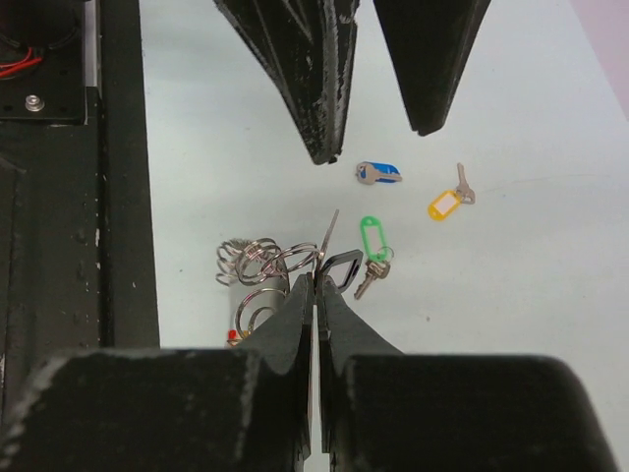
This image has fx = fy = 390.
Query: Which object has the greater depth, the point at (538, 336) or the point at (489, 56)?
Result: The point at (489, 56).
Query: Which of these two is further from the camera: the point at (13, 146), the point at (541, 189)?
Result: The point at (541, 189).
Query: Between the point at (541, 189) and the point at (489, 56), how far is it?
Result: 21.1 centimetres.
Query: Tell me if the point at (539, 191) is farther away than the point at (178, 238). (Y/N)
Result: Y.
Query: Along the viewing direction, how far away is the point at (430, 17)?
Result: 12.7 centimetres.
